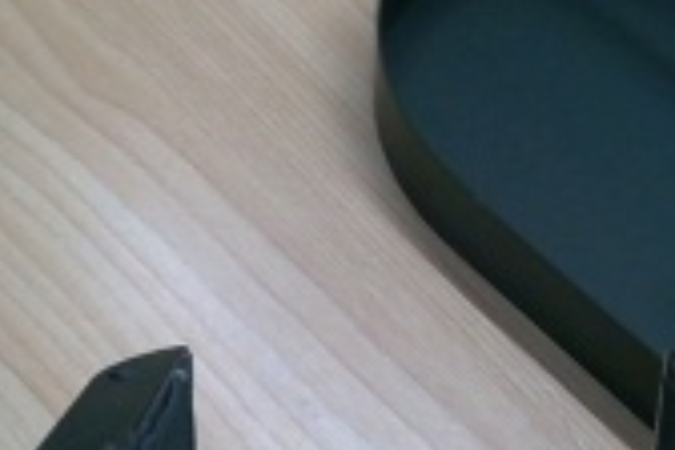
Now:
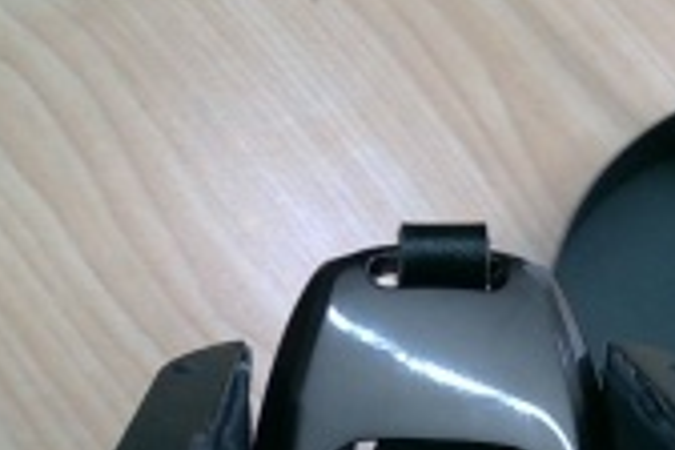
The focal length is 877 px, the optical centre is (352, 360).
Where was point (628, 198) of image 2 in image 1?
out of view
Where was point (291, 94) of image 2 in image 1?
out of view
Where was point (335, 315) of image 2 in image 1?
moved
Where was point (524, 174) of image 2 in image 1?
out of view
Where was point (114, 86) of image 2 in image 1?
out of view
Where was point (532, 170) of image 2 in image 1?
out of view
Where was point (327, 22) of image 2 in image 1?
out of view
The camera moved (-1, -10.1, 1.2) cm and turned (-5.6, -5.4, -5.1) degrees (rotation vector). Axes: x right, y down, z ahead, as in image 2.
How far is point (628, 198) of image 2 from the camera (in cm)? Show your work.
Match in image 1: out of view, so can't triangulate
Estimated depth ~ 25.6 cm
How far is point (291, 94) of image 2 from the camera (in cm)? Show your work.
Match in image 1: out of view, so can't triangulate
Estimated depth ~ 27.3 cm
